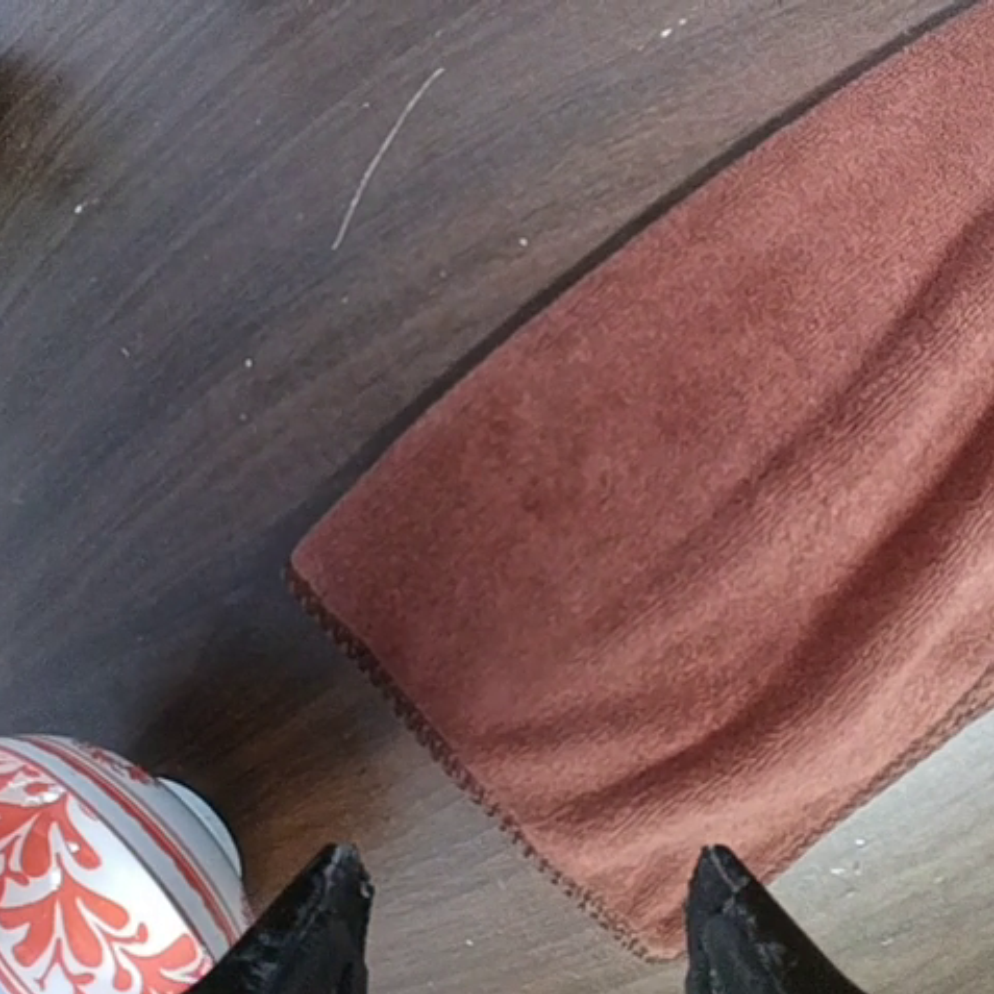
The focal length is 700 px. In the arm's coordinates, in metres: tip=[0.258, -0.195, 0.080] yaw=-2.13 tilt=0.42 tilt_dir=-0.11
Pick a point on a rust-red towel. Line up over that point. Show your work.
Rust-red towel: at (811, 474)
Where the gripper would land: (578, 727)
Error right in the image ≈ 0.052 m
Error up in the image ≈ 0.061 m
Image right, in the arm's axes = (cos(yaw), sin(yaw)) = (cos(-2.13), sin(-2.13)) = (-0.531, -0.848)
Image up, in the arm's axes = (-sin(yaw), cos(yaw)) = (0.848, -0.531)
Move = error right × image right + error up × image up = 0.052 × (-0.531, -0.848) + 0.061 × (0.848, -0.531) = (0.024, -0.076) m
New position = tip + move = (0.258, -0.195) + (0.024, -0.076) = (0.282, -0.271) m
Distance to move = √(0.024² + (-0.076)²) = 0.080 m
Lined up already (within 0.02 m)? 0.080 ≥ 0.02, so no
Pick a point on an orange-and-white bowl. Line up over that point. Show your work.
Orange-and-white bowl: at (88, 874)
Where the gripper would land: (578, 727)
Error right in the image ≈ -0.155 m
Error up in the image ≈ -0.067 m
Image right, in the arm's axes = (cos(yaw), sin(yaw)) = (cos(-2.13), sin(-2.13)) = (-0.531, -0.848)
Image up, in the arm's axes = (-sin(yaw), cos(yaw)) = (0.848, -0.531)
Move = error right × image right + error up × image up = -0.155 × (-0.531, -0.848) + (-0.067) × (0.848, -0.531) = (0.025, 0.167) m
New position = tip + move = (0.258, -0.195) + (0.025, 0.167) = (0.283, -0.028) m
Distance to move = √(0.025² + 0.167²) = 0.169 m
Lined up already (within 0.02 m)? 0.169 ≥ 0.02, so no
